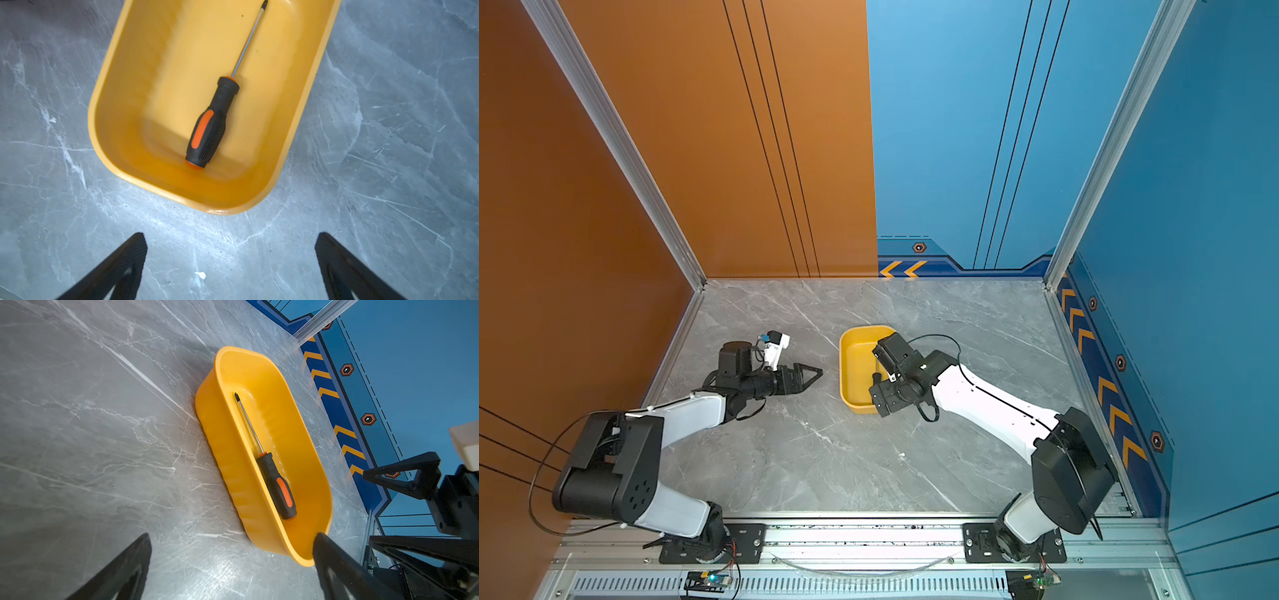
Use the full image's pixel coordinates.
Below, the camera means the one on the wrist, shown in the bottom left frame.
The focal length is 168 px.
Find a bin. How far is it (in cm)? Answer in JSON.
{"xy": [227, 455], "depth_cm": 18.9}
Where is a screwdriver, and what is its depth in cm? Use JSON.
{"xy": [275, 481], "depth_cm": 24.7}
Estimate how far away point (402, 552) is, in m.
0.190
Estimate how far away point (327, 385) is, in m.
0.708
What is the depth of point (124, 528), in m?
0.133
